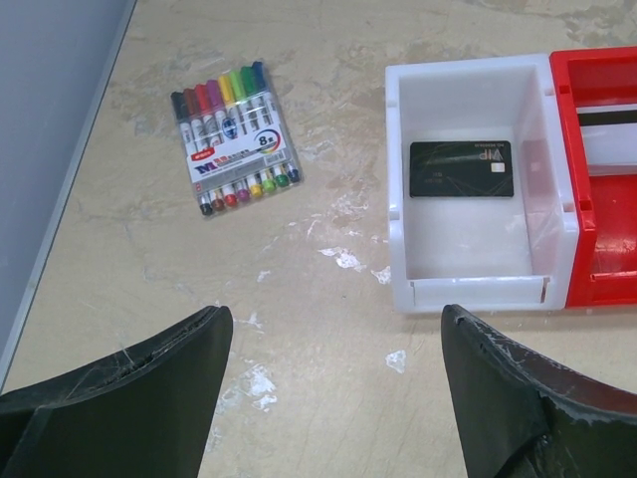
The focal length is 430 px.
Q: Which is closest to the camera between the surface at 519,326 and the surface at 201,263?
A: Of the surface at 519,326 and the surface at 201,263, the one in front from the camera's view is the surface at 519,326.
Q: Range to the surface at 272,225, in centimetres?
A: The depth of the surface at 272,225 is 38.7 centimetres.
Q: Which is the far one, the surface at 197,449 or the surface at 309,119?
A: Between the surface at 197,449 and the surface at 309,119, the greater distance from the camera belongs to the surface at 309,119.
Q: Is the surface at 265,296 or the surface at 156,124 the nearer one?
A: Comparing the surface at 265,296 and the surface at 156,124, the smaller distance from the camera belongs to the surface at 265,296.
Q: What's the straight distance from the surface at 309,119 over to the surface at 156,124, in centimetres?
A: Straight-line distance, the surface at 309,119 to the surface at 156,124: 16.1 centimetres.
